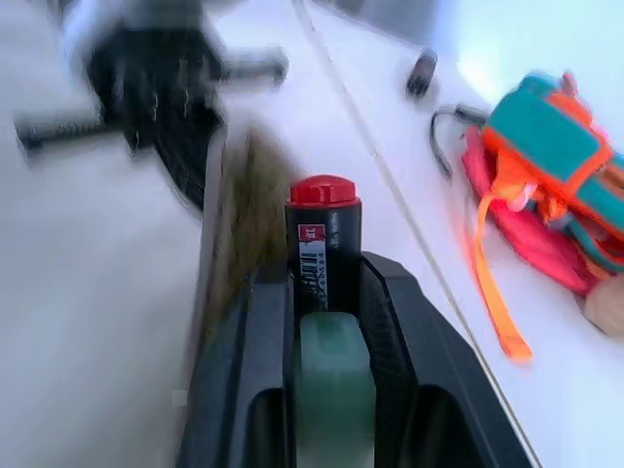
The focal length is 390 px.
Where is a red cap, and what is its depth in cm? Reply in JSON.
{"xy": [317, 190], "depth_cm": 8.9}
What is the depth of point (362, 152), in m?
0.408
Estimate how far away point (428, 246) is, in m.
0.352
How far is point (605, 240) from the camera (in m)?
0.437
